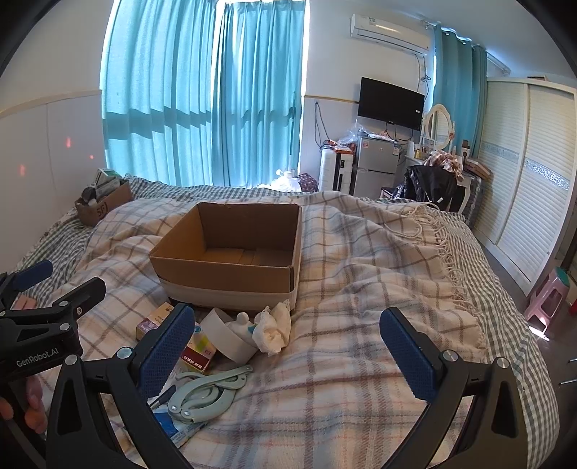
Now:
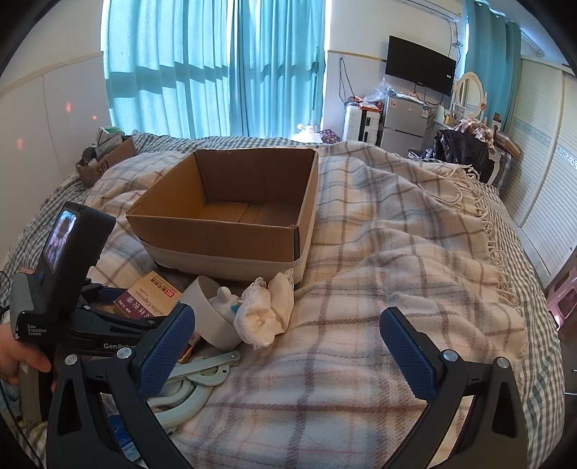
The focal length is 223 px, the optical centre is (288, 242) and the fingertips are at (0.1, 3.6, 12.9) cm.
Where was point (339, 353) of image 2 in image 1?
[329, 350]
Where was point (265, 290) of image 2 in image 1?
[270, 315]
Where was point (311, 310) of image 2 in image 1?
[305, 327]
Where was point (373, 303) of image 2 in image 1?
[350, 319]
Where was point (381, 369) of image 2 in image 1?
[360, 357]
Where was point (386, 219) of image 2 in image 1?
[358, 256]
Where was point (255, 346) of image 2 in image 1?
[269, 353]
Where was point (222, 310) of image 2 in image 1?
[241, 330]
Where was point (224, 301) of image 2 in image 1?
[243, 323]
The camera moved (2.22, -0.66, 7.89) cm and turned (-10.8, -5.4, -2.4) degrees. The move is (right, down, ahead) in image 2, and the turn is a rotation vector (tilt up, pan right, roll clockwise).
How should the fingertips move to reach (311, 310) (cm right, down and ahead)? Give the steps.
In image 1: (305, 327)
Lens distortion: too large to triangulate
Depth ≈ 19.6 cm
Right of the camera ≈ 2.1 cm
Down from the camera ≈ 6.2 cm
Offset = (right, down, depth) − fingertips = (2.1, 6.2, 19.6) − (0.1, 3.6, 12.9) = (2.0, 2.6, 6.7) cm
Is that point where the fingertips would close? no
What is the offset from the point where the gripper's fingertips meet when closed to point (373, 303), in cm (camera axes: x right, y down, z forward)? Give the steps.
In image 1: (350, 319)
Lens distortion: small
With the camera's turn undone = (350, 319) rotated by (10.8, 5.4, 2.4) degrees = (367, 279)
Shift in y = 279 − 303 = -24 px
Pixels from centre = 279 − 242 = 37 px
Depth = (focal length × move down − pixels from centre × move ahead) / shift = (223 × (-0.66) − 37 × 7.89) / (-24) = (-147.18 − 291.93) / (-24) = -439.11 / (-24) = 18.3 cm
Right of the camera ≈ 7.6 cm
Down from the camera ≈ 5.4 cm
Offset = (right, down, depth) − fingertips = (7.6, 5.4, 18.3) − (0.1, 3.6, 12.9) = (7.5, 1.8, 5.4) cm
Is that point where the fingertips would close? no
